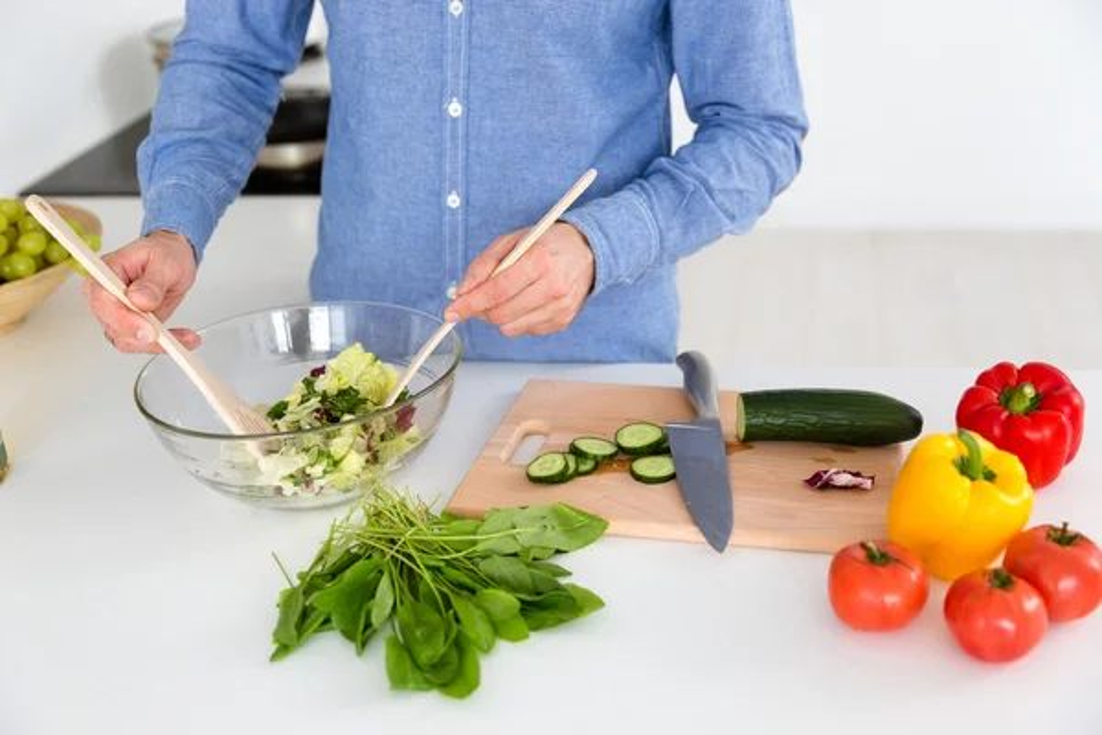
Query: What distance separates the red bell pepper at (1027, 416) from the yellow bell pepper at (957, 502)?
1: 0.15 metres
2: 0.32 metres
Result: 1
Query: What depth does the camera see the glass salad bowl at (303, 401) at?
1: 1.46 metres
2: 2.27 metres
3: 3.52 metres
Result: 1
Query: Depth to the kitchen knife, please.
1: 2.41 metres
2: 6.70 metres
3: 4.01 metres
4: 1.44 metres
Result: 4
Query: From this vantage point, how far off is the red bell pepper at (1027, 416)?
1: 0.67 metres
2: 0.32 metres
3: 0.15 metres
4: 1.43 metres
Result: 4
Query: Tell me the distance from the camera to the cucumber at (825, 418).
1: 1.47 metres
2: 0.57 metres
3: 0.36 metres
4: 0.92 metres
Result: 1
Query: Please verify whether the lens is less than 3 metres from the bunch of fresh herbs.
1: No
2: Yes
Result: 2
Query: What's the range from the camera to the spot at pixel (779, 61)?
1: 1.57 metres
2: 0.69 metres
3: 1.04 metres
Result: 1
